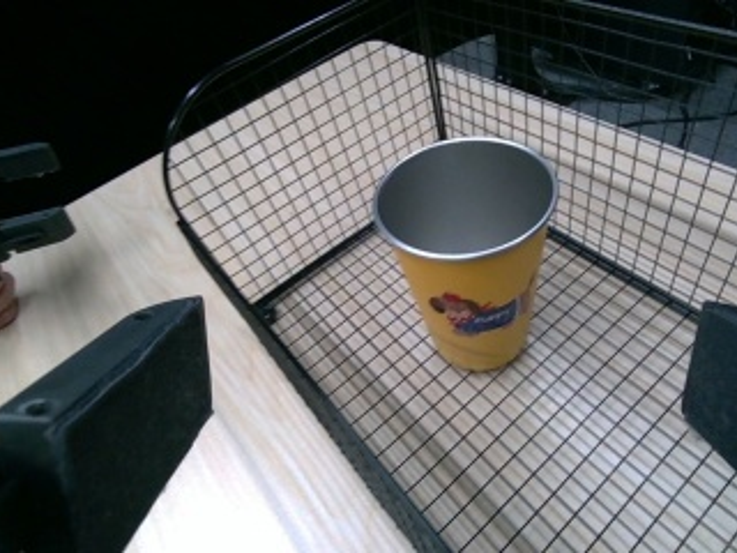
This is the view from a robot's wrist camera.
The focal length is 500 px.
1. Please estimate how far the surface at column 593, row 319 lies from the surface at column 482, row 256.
140 mm
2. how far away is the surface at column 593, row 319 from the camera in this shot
302 mm
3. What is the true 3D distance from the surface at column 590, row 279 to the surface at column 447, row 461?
152 mm
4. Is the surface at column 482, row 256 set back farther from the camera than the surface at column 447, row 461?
no
